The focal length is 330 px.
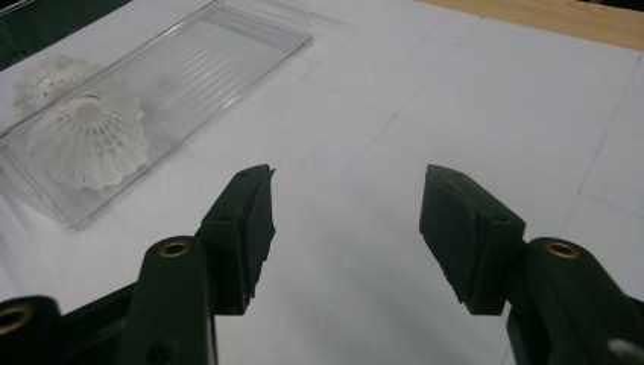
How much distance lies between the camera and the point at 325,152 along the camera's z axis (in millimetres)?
228

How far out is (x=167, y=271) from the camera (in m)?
0.063

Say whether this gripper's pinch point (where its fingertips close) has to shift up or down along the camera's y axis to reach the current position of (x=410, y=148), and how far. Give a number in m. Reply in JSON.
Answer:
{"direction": "up", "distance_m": 0.029}

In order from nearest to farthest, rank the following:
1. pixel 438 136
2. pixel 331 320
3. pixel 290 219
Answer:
pixel 331 320 → pixel 290 219 → pixel 438 136

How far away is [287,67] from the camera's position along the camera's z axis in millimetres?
292

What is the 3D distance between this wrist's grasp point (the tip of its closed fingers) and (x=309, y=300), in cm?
8.2

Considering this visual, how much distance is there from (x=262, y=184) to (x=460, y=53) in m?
0.249

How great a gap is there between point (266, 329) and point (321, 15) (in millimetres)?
300

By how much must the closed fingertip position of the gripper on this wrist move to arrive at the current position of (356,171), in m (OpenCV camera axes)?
(0.014, -0.014, 0.103)

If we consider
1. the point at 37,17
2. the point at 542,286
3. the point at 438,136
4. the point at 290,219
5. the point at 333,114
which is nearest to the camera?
the point at 542,286

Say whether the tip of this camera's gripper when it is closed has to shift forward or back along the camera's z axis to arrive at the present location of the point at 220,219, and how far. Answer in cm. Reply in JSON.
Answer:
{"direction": "back", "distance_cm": 3.8}

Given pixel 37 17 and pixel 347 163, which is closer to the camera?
pixel 347 163

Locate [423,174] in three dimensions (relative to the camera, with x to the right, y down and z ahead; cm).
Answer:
(6.4, -0.5, 20.7)

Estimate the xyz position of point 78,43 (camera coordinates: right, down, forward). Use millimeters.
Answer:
(-275, -157, 371)

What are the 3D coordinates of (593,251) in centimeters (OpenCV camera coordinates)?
(13.8, 3.5, 16.7)

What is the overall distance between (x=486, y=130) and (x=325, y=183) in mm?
115

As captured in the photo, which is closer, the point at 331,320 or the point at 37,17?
the point at 331,320

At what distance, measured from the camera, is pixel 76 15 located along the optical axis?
0.414 meters

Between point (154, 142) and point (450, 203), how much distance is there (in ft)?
0.779

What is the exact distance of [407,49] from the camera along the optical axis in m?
0.286

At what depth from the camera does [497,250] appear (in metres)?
0.073

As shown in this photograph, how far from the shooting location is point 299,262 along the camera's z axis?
184 mm

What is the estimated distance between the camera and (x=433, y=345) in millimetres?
152

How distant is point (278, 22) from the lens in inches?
13.29

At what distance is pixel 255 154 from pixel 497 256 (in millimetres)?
188

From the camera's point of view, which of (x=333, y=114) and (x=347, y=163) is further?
(x=333, y=114)

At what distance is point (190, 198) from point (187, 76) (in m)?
0.139
